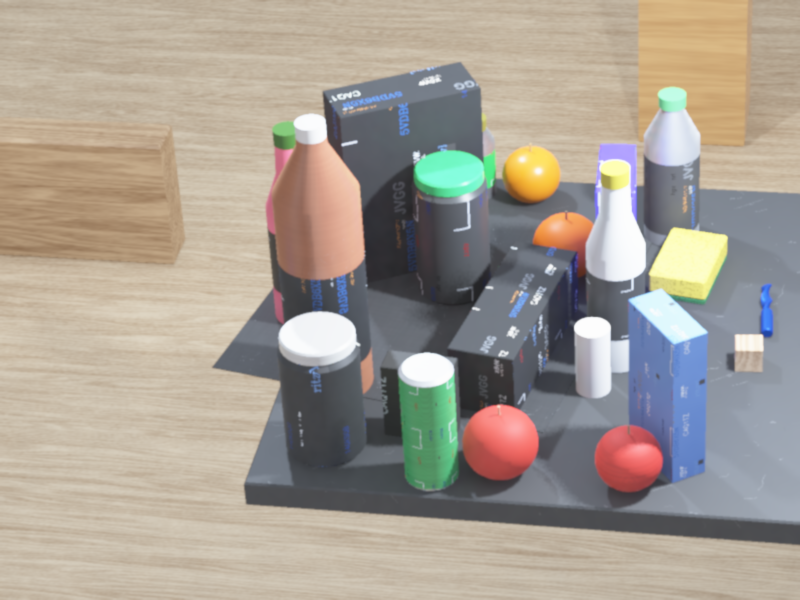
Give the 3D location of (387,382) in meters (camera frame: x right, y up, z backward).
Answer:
(-0.012, -0.082, -2.542)

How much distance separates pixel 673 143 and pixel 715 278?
6.07 inches

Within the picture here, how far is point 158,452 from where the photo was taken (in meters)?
3.747

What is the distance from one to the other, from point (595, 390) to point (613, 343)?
5.5 cm

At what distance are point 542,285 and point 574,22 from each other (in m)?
2.192

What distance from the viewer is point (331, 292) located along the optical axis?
8.373ft

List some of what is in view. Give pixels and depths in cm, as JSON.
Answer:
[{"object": "bottle", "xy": [671, 169], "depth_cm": 278.2}]

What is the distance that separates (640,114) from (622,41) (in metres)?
0.374

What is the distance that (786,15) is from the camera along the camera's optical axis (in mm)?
4760

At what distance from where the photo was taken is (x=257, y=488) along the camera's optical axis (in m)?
2.530

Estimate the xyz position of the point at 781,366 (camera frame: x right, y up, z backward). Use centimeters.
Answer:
(39.6, -6.9, -264.3)

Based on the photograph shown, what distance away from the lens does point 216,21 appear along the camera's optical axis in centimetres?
486.3

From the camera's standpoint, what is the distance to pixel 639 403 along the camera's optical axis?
2.509 m

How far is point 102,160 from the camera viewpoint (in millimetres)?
4070

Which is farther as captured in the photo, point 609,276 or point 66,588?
point 66,588

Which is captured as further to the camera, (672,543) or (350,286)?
(672,543)

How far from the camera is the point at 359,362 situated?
2505mm

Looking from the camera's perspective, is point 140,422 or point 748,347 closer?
point 748,347
